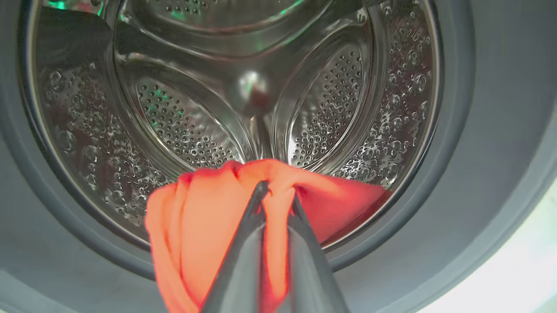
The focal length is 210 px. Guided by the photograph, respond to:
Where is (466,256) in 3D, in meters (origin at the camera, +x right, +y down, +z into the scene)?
(0.108, 0.058, 0.115)

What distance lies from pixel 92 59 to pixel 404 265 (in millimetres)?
428

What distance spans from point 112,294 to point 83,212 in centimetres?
6.8

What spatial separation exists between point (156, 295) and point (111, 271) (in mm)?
41

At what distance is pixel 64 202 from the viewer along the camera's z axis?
0.154 meters

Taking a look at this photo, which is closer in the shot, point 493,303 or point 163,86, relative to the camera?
point 493,303

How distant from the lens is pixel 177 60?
0.379m

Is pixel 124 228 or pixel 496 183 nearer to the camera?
pixel 496 183

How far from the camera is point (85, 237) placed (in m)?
0.158

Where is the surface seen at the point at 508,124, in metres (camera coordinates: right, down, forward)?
(0.106, -0.014, 0.091)

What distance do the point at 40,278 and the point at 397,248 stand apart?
23.2cm

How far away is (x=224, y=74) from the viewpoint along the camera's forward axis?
0.383m

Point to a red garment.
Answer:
(204, 213)

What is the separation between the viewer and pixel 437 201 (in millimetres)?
133

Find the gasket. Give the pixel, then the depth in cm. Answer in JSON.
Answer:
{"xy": [478, 174], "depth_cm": 10.8}

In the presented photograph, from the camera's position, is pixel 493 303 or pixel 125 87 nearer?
pixel 493 303

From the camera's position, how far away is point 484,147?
0.104 metres

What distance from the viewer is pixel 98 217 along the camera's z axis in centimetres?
17.8

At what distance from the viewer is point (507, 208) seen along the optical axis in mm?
98
